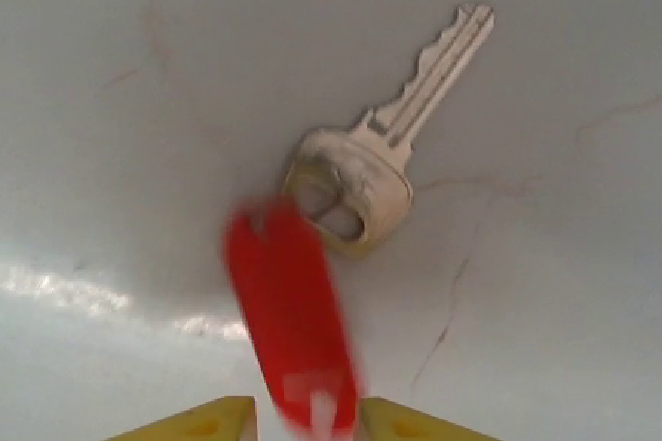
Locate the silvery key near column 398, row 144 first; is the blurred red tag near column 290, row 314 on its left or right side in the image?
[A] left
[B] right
A
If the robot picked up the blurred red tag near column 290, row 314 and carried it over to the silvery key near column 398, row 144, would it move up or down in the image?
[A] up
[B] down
A
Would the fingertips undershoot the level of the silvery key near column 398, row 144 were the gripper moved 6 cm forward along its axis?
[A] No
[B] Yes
A
